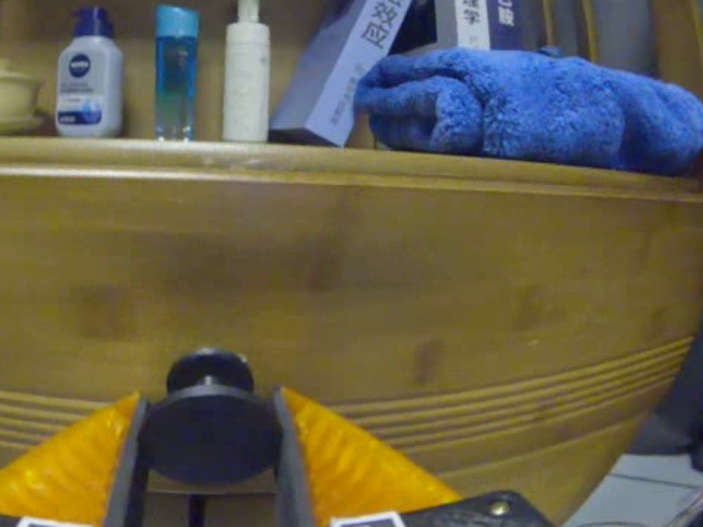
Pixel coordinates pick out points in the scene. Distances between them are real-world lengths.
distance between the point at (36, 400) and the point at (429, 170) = 17.4 cm
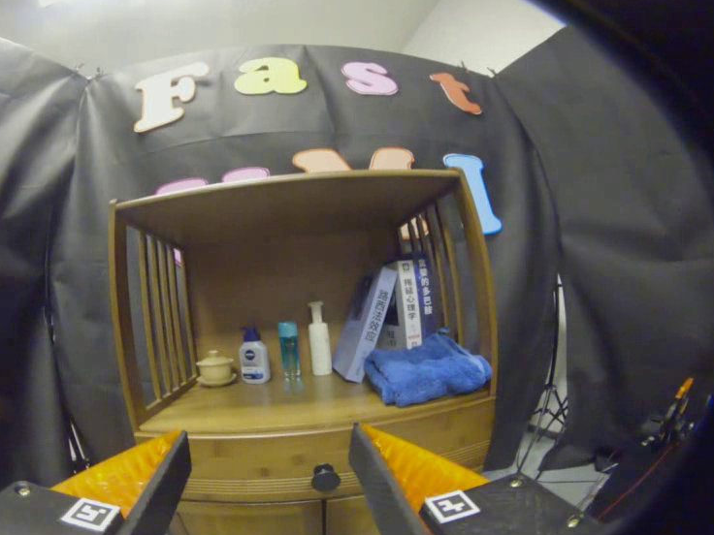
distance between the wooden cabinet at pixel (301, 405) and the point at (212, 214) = 40.2 cm
